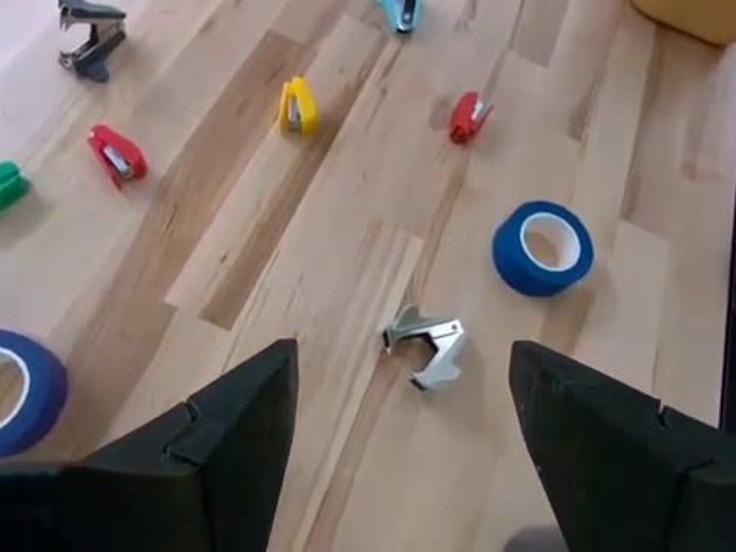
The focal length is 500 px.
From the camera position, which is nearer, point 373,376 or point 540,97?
point 373,376

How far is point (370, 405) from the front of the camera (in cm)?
30.3

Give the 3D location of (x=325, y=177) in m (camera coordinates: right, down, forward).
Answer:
(-0.030, -0.070, 0.353)

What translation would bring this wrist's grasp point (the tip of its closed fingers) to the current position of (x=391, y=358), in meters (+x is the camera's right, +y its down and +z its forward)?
(0.007, 0.032, 0.207)

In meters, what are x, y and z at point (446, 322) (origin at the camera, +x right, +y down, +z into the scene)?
(0.051, 0.030, 0.325)

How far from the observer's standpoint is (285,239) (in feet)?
1.083

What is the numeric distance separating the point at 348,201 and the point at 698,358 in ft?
0.912

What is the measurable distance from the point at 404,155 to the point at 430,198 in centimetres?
3.9

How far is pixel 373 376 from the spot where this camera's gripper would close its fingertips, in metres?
0.205

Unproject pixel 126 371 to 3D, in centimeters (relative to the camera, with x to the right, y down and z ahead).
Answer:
(-13.9, 5.5, 28.1)

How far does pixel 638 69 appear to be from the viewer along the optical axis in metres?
0.487

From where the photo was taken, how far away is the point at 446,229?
35.9cm

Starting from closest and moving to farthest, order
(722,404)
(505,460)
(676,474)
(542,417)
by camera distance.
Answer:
1. (676,474)
2. (542,417)
3. (505,460)
4. (722,404)

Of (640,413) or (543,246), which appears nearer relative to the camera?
(640,413)

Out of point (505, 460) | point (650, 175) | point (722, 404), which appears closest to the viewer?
point (505, 460)

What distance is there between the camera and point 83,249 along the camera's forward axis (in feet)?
0.986

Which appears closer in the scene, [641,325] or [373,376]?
[373,376]

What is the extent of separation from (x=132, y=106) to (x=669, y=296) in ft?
1.363

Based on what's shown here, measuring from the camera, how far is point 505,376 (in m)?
0.328

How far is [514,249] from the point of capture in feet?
1.144

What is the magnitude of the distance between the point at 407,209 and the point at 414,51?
0.152 metres

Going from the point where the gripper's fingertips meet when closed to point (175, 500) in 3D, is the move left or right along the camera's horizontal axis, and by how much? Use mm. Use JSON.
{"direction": "left", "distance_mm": 27}

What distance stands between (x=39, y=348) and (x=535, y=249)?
323 millimetres

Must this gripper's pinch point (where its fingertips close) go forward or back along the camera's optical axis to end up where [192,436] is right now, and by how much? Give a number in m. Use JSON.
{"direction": "back", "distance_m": 0.047}

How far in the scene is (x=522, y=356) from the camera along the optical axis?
10.0 cm

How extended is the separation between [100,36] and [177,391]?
26.2 centimetres

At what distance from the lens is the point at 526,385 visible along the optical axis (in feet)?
0.313
